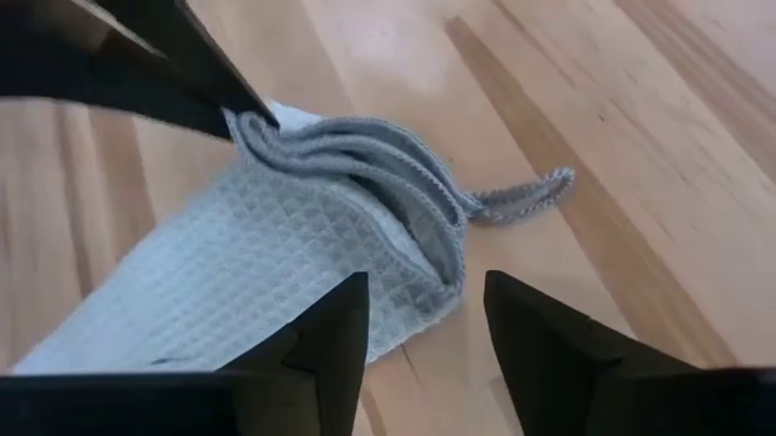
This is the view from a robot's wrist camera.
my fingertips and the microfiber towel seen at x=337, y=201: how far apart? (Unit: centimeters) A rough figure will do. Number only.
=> 5
